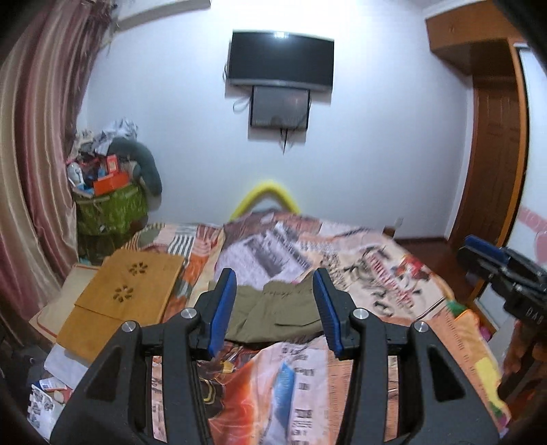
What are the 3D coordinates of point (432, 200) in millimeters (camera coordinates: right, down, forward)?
(1658, -208, 1748)

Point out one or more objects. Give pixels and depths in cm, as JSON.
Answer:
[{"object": "olive pants", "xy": [280, 313], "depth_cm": 44.2}]

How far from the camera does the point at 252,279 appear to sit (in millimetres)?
618

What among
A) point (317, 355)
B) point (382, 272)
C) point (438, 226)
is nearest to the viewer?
point (317, 355)

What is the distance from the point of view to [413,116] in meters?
1.38

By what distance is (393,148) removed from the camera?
4.916 feet

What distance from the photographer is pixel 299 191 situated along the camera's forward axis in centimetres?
159.9

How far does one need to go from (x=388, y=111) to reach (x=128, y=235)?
7.316 ft

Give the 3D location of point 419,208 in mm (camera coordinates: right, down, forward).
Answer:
(1472, -125, 1769)

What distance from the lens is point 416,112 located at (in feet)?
4.47

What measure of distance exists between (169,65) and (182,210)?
46.33 inches

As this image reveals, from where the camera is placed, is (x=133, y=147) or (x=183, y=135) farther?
(x=183, y=135)

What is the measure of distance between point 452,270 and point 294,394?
207.3 cm

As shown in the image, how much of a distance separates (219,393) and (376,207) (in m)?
1.81

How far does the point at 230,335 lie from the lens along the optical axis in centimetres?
39.6

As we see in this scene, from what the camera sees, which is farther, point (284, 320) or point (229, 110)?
point (229, 110)

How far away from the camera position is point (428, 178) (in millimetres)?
1638

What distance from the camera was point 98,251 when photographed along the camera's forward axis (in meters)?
1.23
